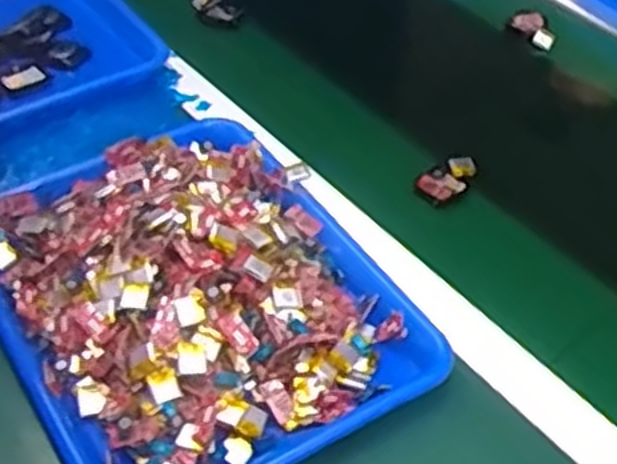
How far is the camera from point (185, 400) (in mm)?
573

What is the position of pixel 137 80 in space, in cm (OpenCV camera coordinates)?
(-15.1, -13.4, 82.0)

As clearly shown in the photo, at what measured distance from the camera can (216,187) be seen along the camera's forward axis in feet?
2.22

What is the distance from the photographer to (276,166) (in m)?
0.71

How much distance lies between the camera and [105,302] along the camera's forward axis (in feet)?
2.00

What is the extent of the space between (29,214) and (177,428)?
9.11 inches

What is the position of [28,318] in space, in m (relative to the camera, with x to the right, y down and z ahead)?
(-0.187, 0.058, 0.614)

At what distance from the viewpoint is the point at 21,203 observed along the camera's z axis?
697 millimetres

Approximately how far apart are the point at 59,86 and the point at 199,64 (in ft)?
0.54

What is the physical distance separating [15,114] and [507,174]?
1050 mm

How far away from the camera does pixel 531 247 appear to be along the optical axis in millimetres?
708

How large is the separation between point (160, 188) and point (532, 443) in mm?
325

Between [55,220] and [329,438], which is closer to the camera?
[329,438]

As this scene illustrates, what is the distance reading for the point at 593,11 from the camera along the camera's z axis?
0.95 m

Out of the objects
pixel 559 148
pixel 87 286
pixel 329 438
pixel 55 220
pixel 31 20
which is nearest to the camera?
pixel 329 438

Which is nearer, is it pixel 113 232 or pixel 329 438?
pixel 329 438

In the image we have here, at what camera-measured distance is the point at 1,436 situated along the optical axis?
1.924 feet

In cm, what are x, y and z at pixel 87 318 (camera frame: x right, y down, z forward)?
(-14.5, 5.7, 60.2)

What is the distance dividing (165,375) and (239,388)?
1.84 inches

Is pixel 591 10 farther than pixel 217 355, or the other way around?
pixel 591 10

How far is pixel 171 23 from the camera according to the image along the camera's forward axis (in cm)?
96.4

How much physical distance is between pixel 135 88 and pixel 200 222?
0.24 metres

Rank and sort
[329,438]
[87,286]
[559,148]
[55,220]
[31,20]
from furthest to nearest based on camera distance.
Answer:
[559,148], [31,20], [55,220], [87,286], [329,438]
